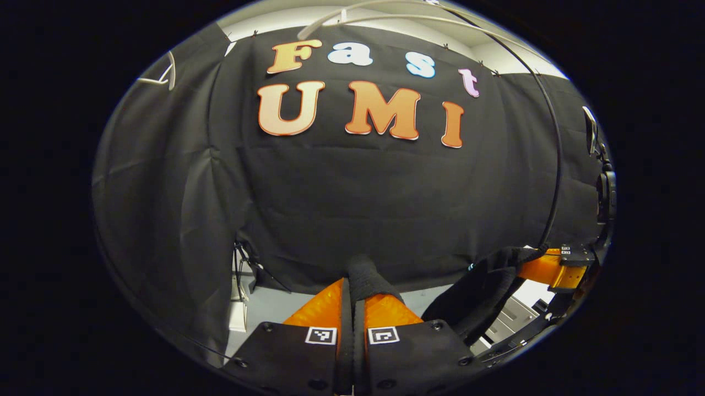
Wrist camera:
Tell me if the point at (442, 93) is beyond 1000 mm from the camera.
No.
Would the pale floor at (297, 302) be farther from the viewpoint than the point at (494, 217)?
Yes.
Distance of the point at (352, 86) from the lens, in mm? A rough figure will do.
Around 575 mm.
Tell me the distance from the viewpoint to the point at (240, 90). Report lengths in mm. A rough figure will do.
Around 538 mm.
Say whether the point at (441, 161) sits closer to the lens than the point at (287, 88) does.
No.
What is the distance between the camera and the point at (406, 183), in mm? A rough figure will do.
Around 754 mm.
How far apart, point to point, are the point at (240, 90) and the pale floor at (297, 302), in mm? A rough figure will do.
Around 1425 mm.
